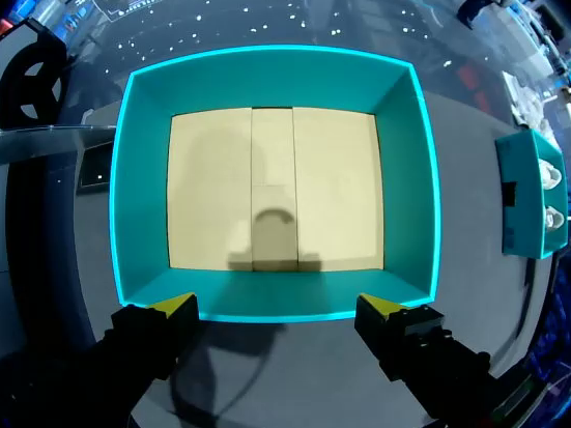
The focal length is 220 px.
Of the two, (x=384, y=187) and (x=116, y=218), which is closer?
(x=116, y=218)

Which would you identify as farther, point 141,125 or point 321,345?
point 321,345

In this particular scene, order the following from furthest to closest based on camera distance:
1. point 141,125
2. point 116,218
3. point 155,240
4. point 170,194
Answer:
point 170,194, point 155,240, point 141,125, point 116,218

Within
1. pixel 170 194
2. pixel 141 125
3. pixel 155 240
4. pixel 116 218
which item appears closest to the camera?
pixel 116 218

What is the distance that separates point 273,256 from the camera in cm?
32.9

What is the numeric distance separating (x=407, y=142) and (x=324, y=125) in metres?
0.139

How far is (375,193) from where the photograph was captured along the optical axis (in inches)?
13.26

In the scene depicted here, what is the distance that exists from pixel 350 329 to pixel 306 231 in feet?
0.638

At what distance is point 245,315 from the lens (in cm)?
19.4

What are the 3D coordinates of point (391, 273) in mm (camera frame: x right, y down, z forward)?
(164, 91, 305)

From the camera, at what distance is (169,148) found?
1.070ft

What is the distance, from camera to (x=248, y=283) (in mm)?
279

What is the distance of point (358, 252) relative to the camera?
0.334m

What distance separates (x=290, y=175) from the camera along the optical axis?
1.090ft

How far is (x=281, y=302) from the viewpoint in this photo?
0.225 m

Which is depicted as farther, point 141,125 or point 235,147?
point 235,147

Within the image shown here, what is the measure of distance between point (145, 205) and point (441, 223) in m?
0.504

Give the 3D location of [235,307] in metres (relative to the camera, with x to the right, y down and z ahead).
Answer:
(-0.052, 0.097, 0.211)

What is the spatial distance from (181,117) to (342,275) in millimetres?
371

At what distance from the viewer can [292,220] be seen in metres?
0.332

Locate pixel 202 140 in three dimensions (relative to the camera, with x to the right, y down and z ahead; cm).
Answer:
(-13.5, -12.1, 32.7)

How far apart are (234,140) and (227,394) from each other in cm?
49.2
